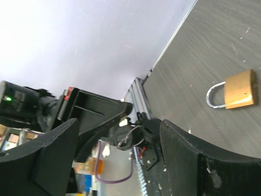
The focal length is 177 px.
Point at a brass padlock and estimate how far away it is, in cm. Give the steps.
Position in the image: (239, 89)
Edges: (206, 94), (257, 86)
Apparent span = sqrt((257 - 206)**2 + (94 - 86)**2) = 52 px
Actual span ~ 9.8 cm
Depth = focal length * actual span / apparent span = 177 * 9.8 / 52 = 33.4 cm
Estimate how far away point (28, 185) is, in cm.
6.8
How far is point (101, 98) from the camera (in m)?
0.231
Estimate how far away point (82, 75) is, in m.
0.762
